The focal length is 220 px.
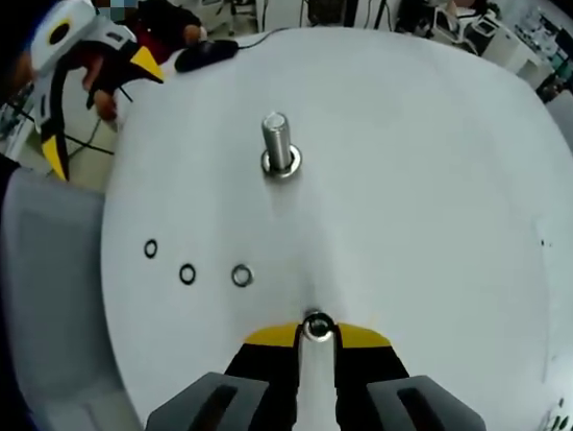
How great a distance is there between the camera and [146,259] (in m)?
0.19

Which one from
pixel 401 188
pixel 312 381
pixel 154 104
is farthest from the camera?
pixel 154 104

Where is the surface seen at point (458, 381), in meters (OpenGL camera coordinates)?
(0.166, -0.163, -0.119)

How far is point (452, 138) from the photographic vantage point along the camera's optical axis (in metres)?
0.21

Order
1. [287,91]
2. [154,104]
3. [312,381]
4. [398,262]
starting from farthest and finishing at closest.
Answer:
[154,104] → [287,91] → [398,262] → [312,381]

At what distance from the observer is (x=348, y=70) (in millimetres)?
254

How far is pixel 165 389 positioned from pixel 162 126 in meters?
0.31

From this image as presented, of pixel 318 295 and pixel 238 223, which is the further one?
pixel 238 223

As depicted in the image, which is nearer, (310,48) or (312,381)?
(312,381)

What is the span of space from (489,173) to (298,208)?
250 mm

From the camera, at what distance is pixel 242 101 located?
242 mm

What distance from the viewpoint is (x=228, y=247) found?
18.5cm

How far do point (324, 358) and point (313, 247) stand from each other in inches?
3.65

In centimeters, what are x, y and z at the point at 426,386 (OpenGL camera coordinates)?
(4.1, -5.2, -4.1)

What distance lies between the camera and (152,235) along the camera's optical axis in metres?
0.20

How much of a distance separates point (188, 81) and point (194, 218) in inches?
9.21

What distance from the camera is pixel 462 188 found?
186mm

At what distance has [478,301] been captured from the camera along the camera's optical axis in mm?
145

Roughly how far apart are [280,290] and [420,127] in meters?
0.24

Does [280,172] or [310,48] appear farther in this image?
[310,48]

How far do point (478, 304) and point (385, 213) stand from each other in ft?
0.46

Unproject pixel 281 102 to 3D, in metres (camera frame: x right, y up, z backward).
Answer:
(-0.008, 0.132, -0.237)

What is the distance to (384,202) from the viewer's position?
0.19m
